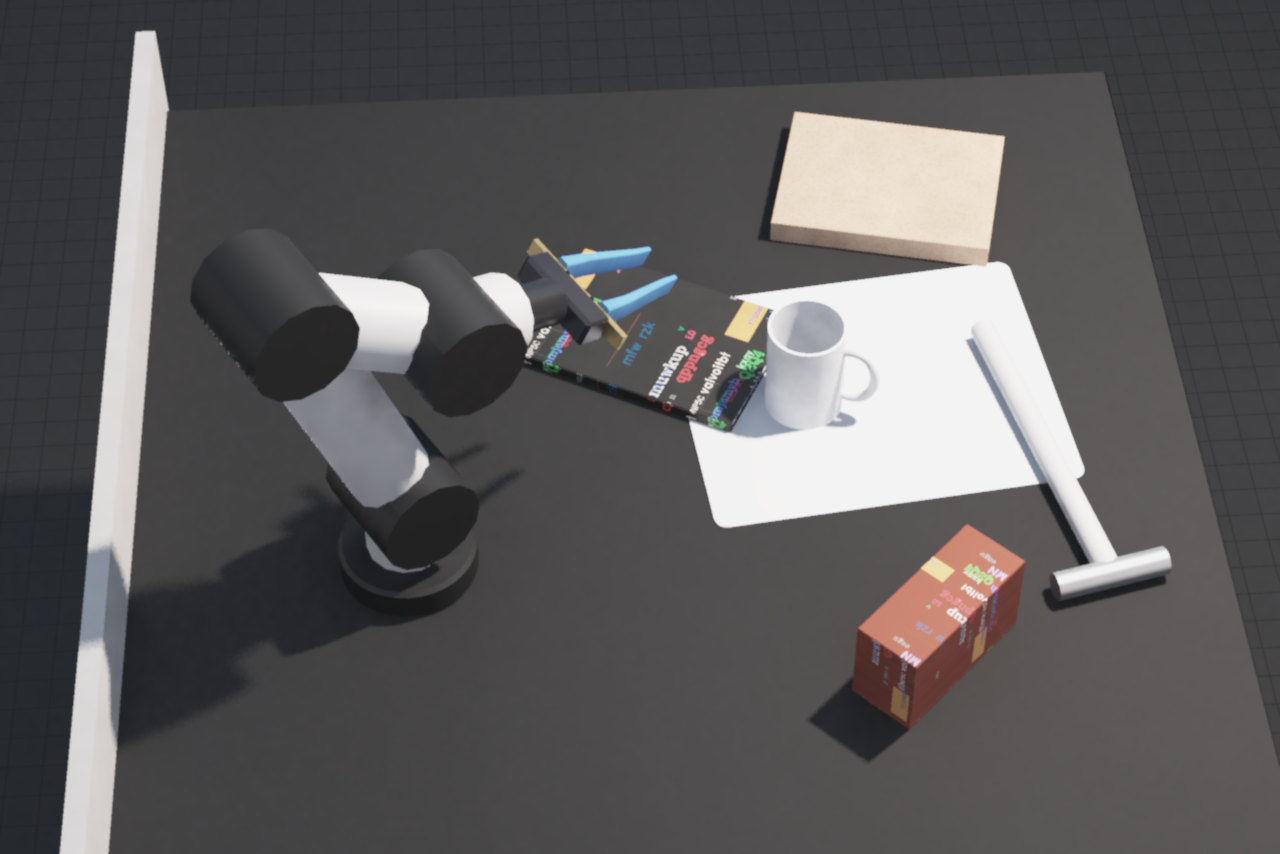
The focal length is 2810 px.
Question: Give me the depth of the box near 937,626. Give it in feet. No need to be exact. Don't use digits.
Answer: Eight feet.

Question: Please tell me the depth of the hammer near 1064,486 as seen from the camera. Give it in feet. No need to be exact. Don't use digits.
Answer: Nine feet.

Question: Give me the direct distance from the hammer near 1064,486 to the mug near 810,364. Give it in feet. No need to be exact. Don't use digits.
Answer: One foot.

